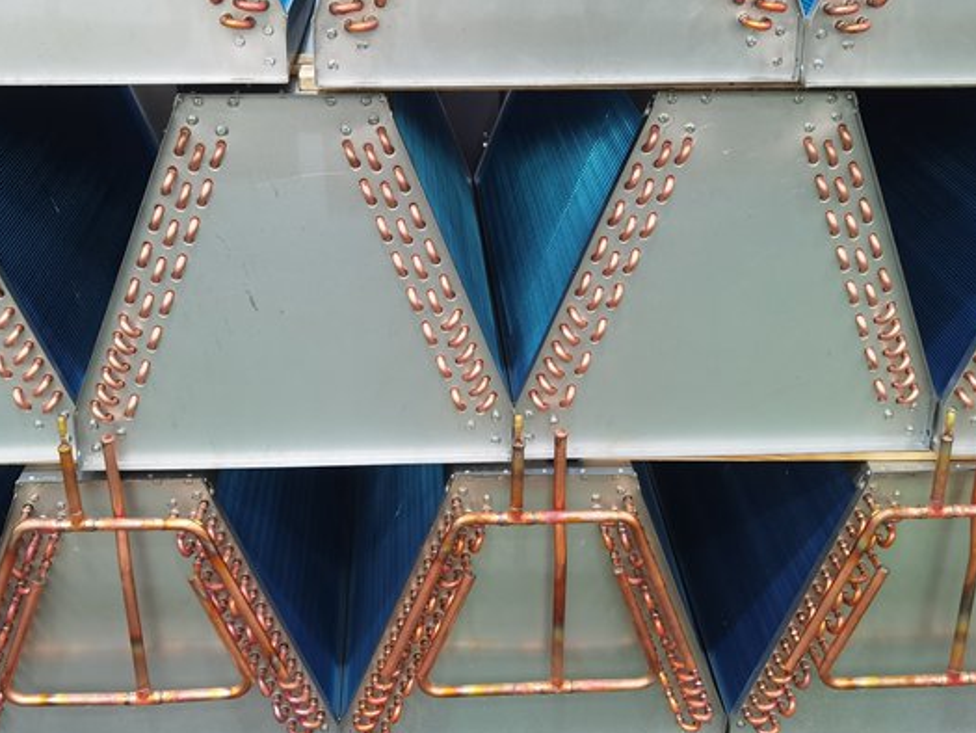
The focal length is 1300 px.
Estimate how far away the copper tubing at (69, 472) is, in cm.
165.0
